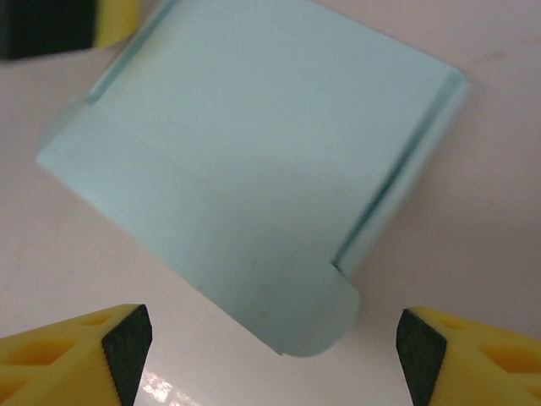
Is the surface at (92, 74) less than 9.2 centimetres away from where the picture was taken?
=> no
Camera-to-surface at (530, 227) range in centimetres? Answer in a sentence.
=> It's 16.3 centimetres away.
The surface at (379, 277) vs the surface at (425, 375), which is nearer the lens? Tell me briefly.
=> Should be the surface at (425, 375).
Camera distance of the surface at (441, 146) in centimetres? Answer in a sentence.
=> It's about 17.8 centimetres away.
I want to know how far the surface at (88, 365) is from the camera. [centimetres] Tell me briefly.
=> Close to 6.5 centimetres.
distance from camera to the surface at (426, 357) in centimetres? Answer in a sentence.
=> I'd say 7.8 centimetres.
